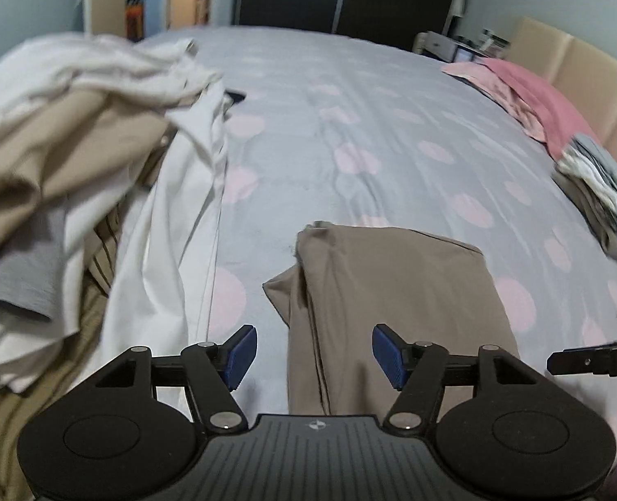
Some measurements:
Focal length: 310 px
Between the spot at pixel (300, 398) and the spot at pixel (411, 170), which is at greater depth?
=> the spot at pixel (411, 170)
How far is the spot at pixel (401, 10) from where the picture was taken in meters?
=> about 1.741 m
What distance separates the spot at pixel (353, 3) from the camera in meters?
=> about 1.726 m
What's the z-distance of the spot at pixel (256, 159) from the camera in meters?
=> about 0.369 m
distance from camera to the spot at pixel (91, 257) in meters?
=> about 0.188 m
